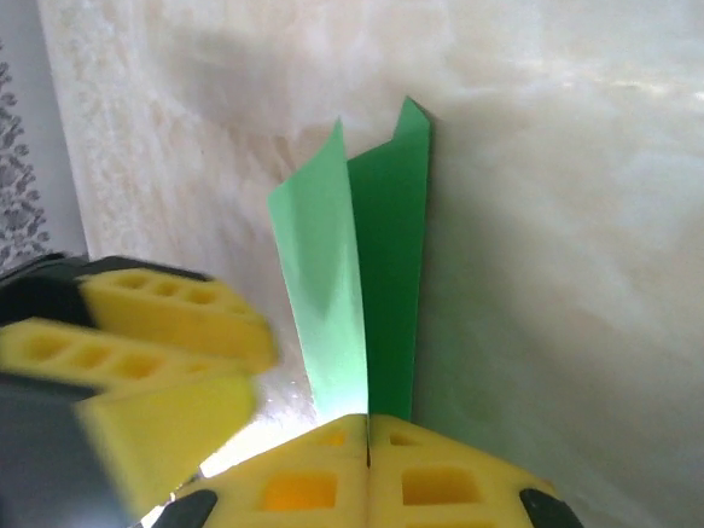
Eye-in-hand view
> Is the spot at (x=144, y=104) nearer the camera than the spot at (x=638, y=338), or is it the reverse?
the spot at (x=638, y=338)
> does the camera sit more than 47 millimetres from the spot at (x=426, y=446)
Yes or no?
yes
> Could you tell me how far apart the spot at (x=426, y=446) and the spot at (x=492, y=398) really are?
approximately 33 millimetres
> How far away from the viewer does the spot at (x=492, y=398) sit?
approximately 103 millimetres
